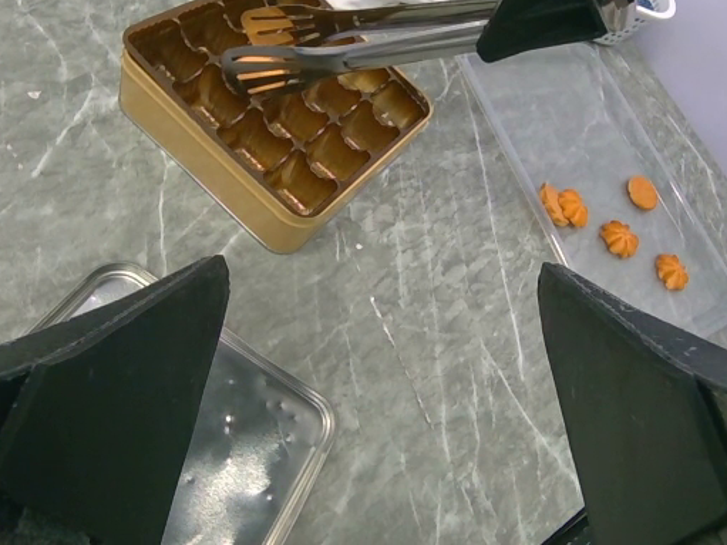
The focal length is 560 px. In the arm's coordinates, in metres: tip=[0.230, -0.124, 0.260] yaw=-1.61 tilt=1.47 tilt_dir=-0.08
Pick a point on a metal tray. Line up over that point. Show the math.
Metal tray: at (265, 430)
Going straight down, the gripper lands at: (214, 436)
Error right in the image: about 0.031 m
Error up in the image: about 0.007 m
Image right, in the arm's axes = (cos(yaw), sin(yaw)) = (cos(-1.61), sin(-1.61)) = (-0.039, -0.999)
Image up, in the arm's axes = (-sin(yaw), cos(yaw)) = (0.999, -0.039)
Move = error right * image right + error up * image up = 0.031 * (-0.039, -0.999) + 0.007 * (0.999, -0.039) = (0.006, -0.031) m
Goal = tip + move = (0.230, -0.124) + (0.006, -0.031) = (0.236, -0.155) m
Length of the move = sqrt(0.006^2 + (-0.031)^2) = 0.032 m
Already lined up (within 0.02 m)? 0.032 >= 0.02, so no
